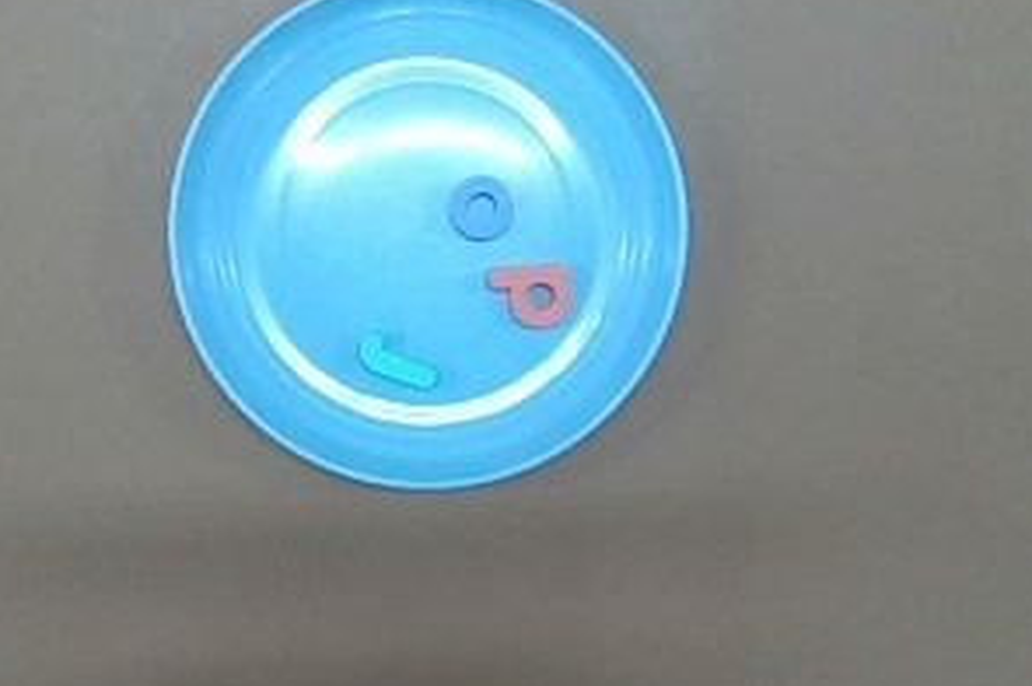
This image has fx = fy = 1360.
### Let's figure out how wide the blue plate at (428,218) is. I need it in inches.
That'd be about 7.8 in.

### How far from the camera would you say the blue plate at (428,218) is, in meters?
Maybe 0.538 m.

